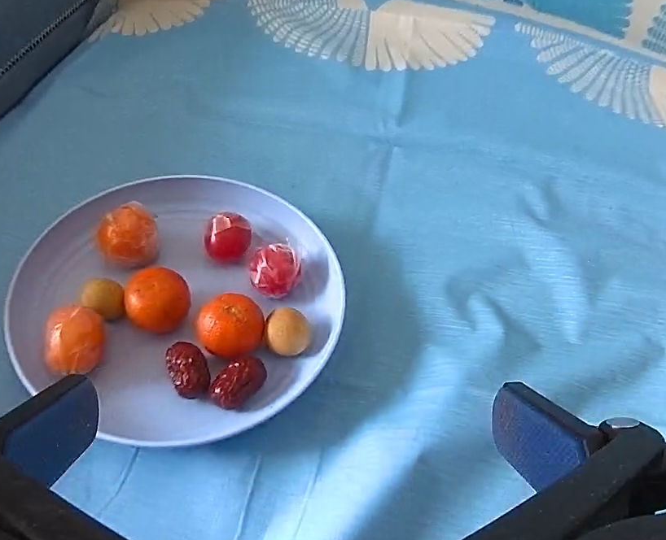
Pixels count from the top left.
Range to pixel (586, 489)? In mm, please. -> around 74 millimeters
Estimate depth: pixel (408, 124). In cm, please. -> around 48.6 centimeters
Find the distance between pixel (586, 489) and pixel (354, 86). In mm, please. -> around 484 millimeters
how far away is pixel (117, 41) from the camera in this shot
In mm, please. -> around 557 millimeters
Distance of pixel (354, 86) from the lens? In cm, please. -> around 51.8 centimeters
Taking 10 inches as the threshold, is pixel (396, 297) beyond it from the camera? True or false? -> true
